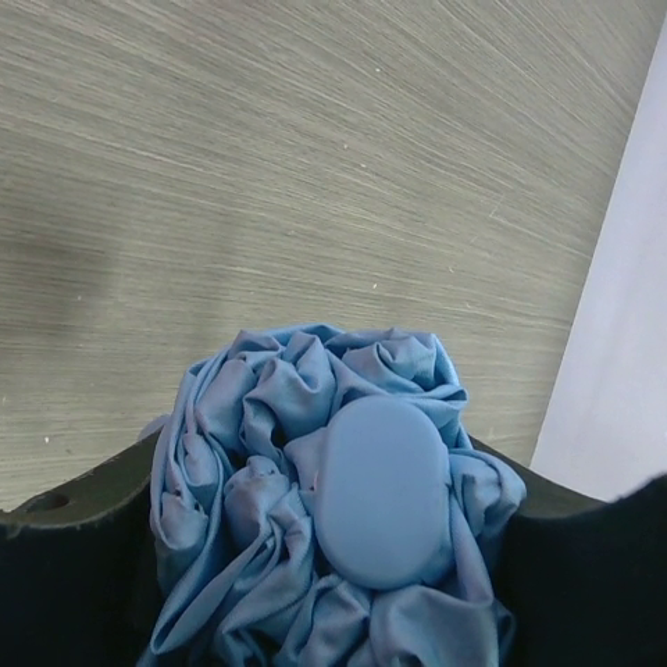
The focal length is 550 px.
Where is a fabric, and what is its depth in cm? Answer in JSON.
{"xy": [256, 596], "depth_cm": 7.4}
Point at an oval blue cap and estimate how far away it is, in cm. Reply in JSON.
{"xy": [382, 485], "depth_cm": 7.9}
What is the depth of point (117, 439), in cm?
31.5
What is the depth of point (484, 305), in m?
0.534
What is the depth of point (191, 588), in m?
0.079
